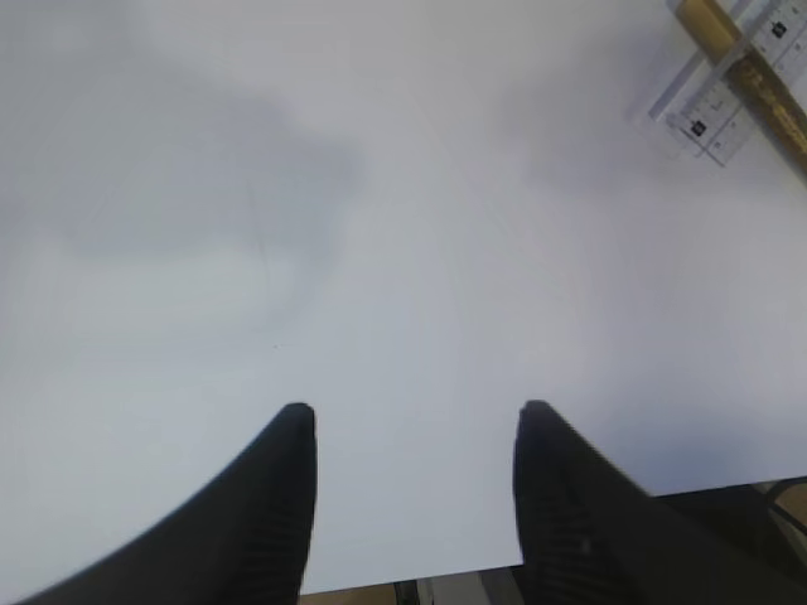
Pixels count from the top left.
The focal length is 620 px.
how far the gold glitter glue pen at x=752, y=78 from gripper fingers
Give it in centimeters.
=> Measured at the fingertips, my distance to the gold glitter glue pen at x=752, y=78 is 21.0 cm.
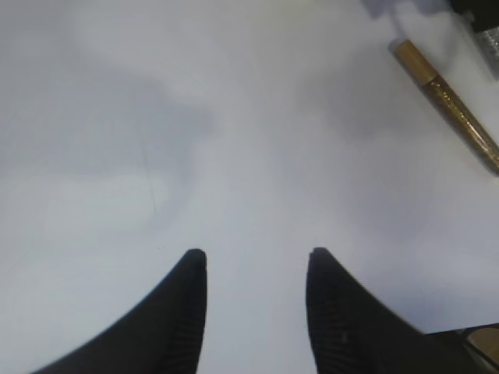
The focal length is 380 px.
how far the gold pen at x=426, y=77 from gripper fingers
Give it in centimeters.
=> Measured at the fingertips, my distance to the gold pen at x=426, y=77 is 20.0 cm.
